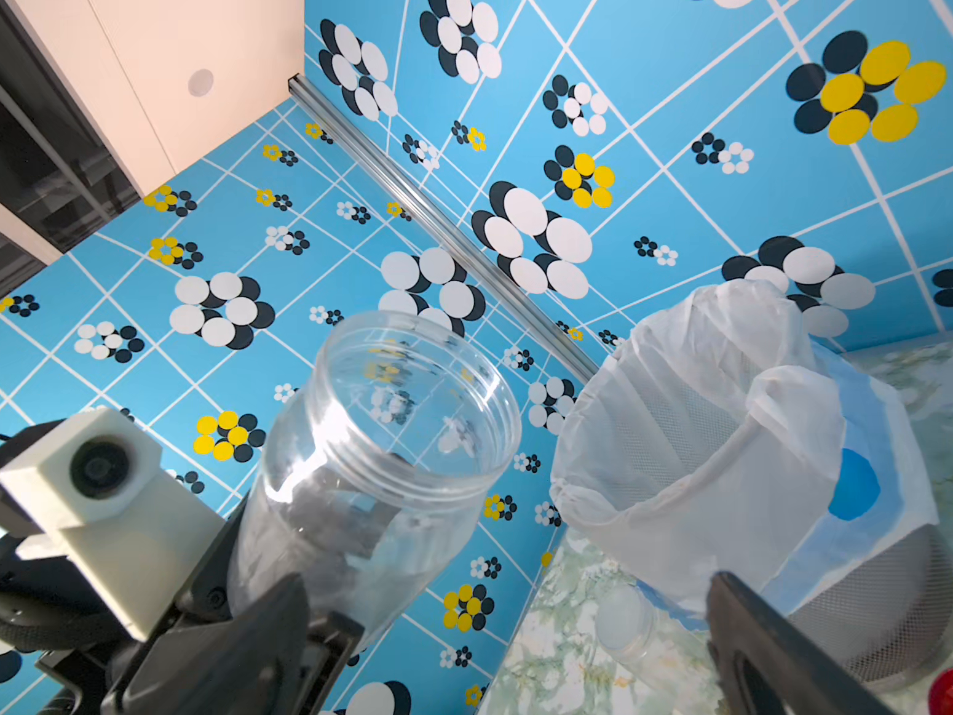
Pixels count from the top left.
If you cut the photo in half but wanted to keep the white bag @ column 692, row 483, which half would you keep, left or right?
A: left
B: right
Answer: B
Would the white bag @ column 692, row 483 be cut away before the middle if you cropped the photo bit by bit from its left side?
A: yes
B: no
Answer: B
